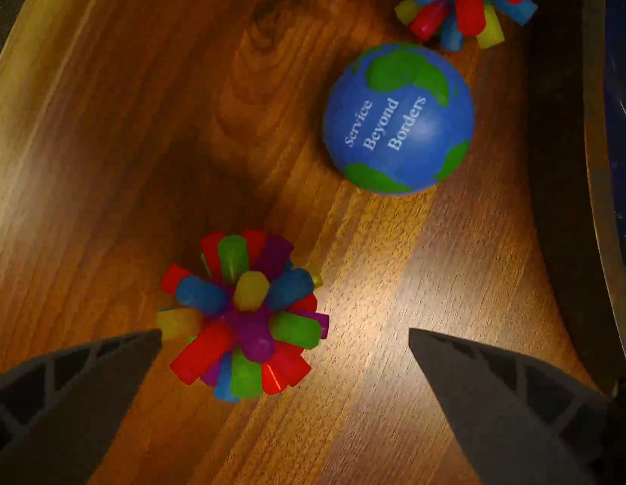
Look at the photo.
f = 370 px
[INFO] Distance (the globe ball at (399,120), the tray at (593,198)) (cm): 11
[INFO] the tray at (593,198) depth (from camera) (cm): 16
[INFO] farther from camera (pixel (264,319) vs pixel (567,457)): pixel (264,319)
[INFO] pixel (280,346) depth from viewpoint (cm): 15
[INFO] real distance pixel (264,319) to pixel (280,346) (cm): 2
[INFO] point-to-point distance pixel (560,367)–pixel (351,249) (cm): 15
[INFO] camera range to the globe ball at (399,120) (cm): 13
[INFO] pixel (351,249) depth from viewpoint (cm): 20
